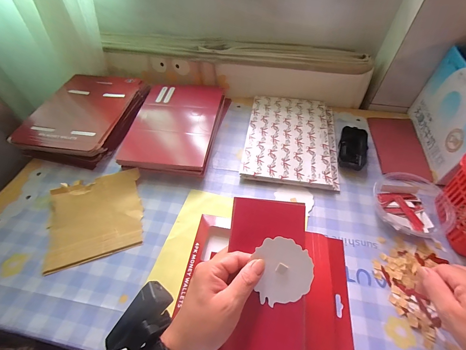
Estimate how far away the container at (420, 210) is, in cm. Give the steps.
Endpoints: (373, 186), (453, 226)
Actual span ≈ 15.4 cm
Apparent span = √((453 − 373)² + (226 − 186)²) = 89 px
Focal length ≈ 230 px
Distance = focal length × actual span / apparent span = 230 × 15.4 / 89 = 39.8 cm
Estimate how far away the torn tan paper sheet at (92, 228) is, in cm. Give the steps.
Endpoints: (137, 169), (43, 274)
Actual span ≈ 24.3 cm
Apparent span = √((137 − 43)² + (274 − 169)²) = 141 px
Distance = focal length × actual span / apparent span = 230 × 24.3 / 141 = 39.6 cm
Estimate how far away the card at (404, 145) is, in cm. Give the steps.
Endpoints: (367, 118), (433, 180)
Actual span ≈ 19.8 cm
Apparent span = √((433 − 367)² + (180 − 118)²) = 91 px
Distance = focal length × actual span / apparent span = 230 × 19.8 / 91 = 50.0 cm
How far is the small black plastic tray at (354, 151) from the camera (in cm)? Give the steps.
Endpoints: (353, 126), (353, 170)
Actual span ≈ 9.0 cm
Apparent span = 170 − 126 = 44 px
Distance = focal length × actual span / apparent span = 230 × 9.0 / 44 = 47.0 cm
